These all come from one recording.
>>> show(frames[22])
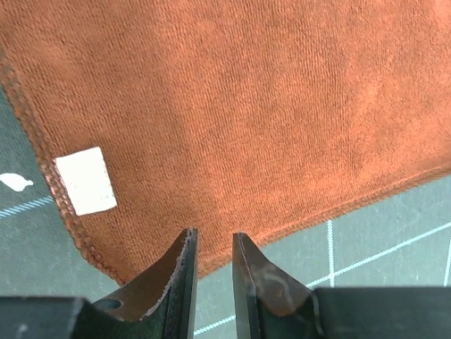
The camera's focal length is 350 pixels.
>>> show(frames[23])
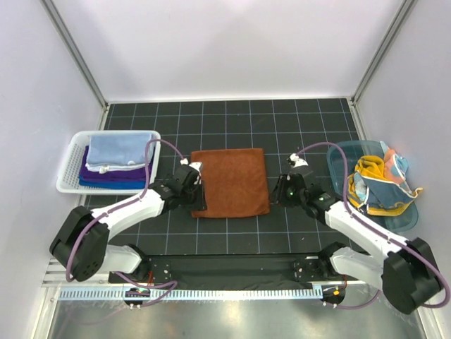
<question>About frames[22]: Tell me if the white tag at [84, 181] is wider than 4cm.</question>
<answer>No.</answer>
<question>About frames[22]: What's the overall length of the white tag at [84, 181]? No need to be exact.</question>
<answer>Around 3cm.</answer>
